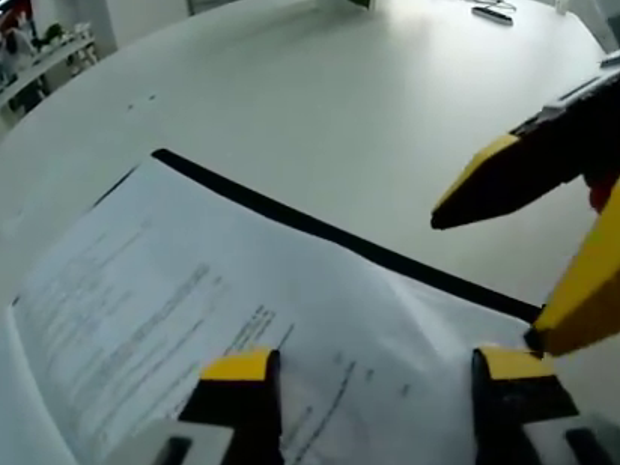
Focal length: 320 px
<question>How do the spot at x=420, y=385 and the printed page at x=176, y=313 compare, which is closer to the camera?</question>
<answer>From the camera's viewpoint, the closer of the spot at x=420, y=385 and the printed page at x=176, y=313 is the spot at x=420, y=385.</answer>
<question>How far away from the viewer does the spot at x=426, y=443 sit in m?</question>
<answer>The camera sees the spot at x=426, y=443 at a depth of 0.092m.</answer>
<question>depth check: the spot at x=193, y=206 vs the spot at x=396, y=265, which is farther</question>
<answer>In terms of distance to the camera, between the spot at x=193, y=206 and the spot at x=396, y=265 the larger belongs to the spot at x=193, y=206.</answer>
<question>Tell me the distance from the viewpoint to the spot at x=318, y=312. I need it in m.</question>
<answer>The depth at the spot at x=318, y=312 is 0.138m.</answer>
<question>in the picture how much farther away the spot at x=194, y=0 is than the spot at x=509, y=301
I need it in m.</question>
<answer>The spot at x=194, y=0 is more remote from the camera than the spot at x=509, y=301 by 2.412m.</answer>
